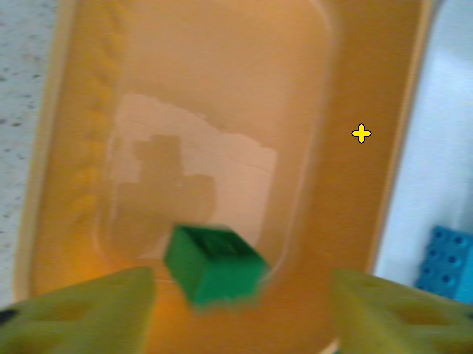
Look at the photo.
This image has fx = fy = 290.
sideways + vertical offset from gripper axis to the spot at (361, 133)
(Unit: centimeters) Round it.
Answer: Needs 7 centimeters right and 2 centimeters up to point at the spot at (361, 133).
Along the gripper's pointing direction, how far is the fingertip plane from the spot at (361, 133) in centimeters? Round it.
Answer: Approximately 10 centimeters.
